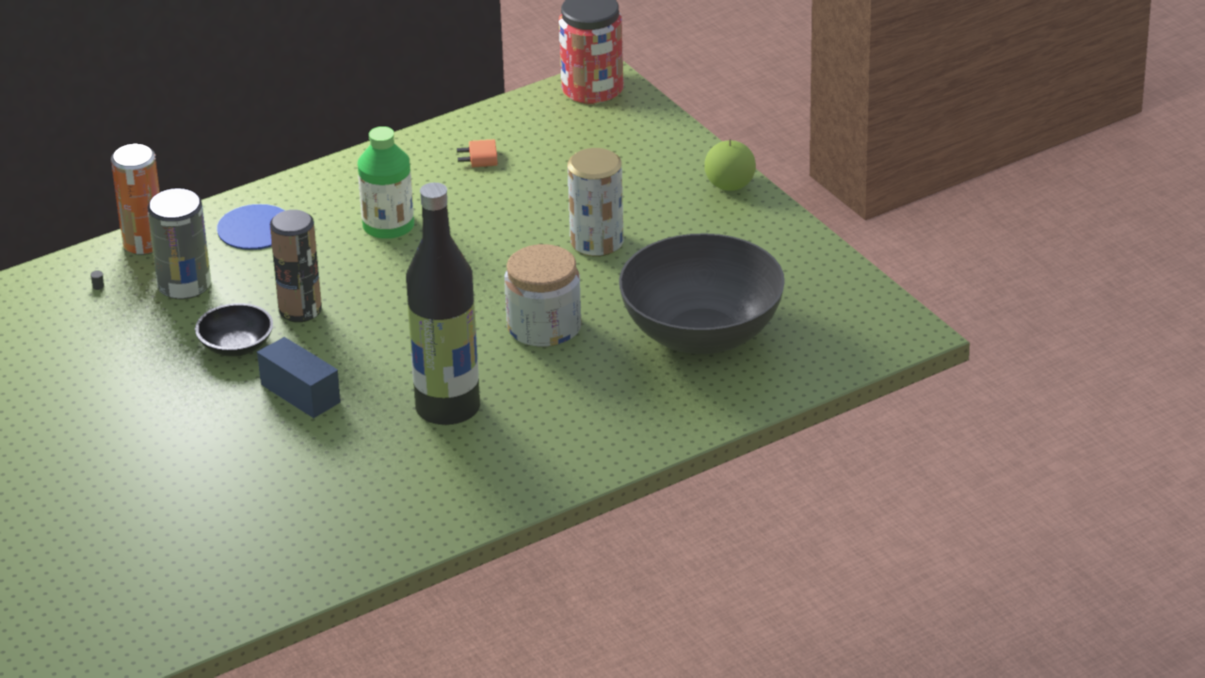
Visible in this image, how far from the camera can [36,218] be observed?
4.536 m

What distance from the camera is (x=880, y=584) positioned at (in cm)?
489.5

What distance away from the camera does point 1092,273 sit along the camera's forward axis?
550.6cm

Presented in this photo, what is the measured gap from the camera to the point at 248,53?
4.590 meters

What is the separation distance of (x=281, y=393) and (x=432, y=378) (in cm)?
20.0

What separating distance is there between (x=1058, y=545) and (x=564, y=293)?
1.295 metres

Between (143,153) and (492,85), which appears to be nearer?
(143,153)

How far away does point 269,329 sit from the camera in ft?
13.046

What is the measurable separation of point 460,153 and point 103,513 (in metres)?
0.810

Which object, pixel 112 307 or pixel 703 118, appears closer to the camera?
pixel 112 307

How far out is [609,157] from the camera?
4083 mm

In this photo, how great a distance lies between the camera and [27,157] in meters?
4.478

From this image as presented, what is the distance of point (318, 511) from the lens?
3.744m

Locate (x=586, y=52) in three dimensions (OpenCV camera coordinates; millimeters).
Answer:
(-20, -372, 4354)

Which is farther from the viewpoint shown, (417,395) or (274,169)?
(274,169)

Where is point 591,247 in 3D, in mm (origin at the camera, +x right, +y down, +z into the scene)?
(-13, -113, 4115)

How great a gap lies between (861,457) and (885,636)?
1.349ft
